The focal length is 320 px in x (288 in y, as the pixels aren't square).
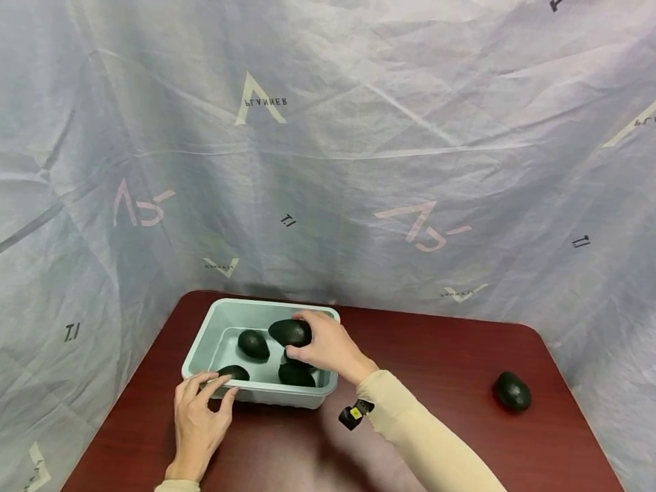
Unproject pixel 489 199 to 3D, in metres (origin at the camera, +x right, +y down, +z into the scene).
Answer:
(0.299, -0.096, 0.614)

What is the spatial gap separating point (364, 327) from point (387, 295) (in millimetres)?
180

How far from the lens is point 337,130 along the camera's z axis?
0.522 metres

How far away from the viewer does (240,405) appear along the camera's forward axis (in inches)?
27.04

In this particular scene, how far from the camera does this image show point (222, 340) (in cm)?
78.7

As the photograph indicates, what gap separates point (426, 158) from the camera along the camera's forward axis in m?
0.554

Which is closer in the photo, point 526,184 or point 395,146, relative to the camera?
point 395,146

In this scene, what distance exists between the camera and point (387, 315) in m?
1.005

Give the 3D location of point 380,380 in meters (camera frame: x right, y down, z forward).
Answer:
(0.073, 0.208, 0.453)

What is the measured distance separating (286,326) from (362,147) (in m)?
0.372

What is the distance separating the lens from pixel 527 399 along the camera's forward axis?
2.310 ft

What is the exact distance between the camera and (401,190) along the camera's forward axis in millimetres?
597

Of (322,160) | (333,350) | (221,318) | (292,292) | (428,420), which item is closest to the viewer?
(428,420)

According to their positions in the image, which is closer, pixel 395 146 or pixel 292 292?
pixel 395 146

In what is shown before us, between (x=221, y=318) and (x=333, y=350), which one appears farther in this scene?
(x=221, y=318)

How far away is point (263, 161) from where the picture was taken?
0.614 metres

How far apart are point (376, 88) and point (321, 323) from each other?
1.334ft

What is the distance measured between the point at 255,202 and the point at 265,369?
1.450 ft

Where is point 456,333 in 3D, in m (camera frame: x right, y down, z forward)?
(0.370, 0.281, 0.953)

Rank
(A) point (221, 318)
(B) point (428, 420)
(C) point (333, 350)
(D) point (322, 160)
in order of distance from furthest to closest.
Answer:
(A) point (221, 318)
(D) point (322, 160)
(C) point (333, 350)
(B) point (428, 420)

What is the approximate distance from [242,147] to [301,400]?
22.23 inches

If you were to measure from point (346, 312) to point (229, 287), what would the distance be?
36.7 cm

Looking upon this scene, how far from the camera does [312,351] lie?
1.668 feet
